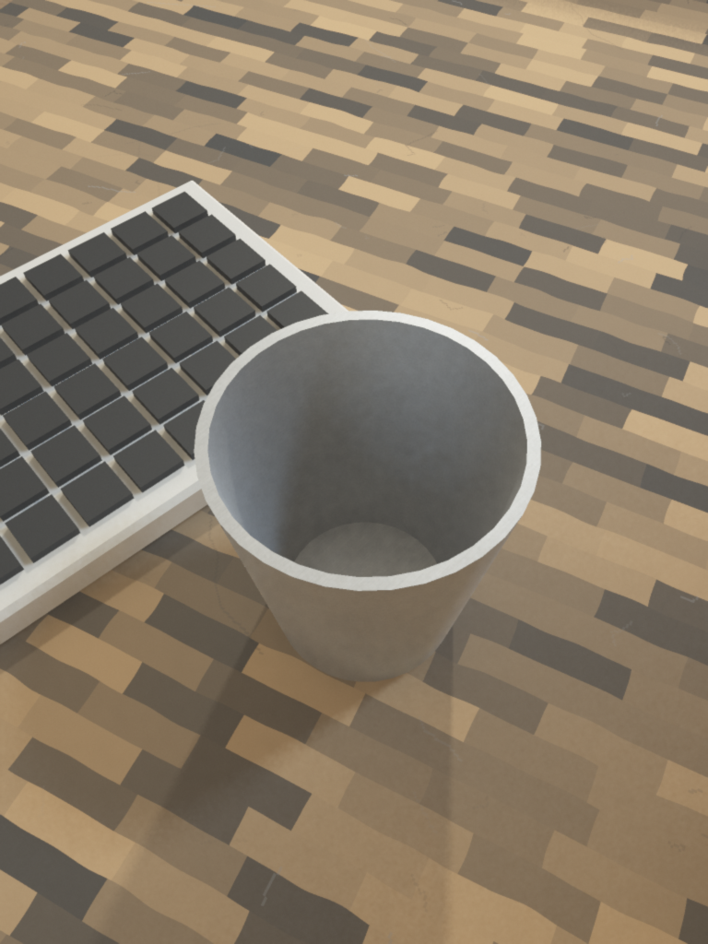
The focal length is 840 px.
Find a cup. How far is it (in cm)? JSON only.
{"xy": [367, 480], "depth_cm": 25.2}
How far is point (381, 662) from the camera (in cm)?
22.1
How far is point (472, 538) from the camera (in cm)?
22.6
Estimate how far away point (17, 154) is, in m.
0.382
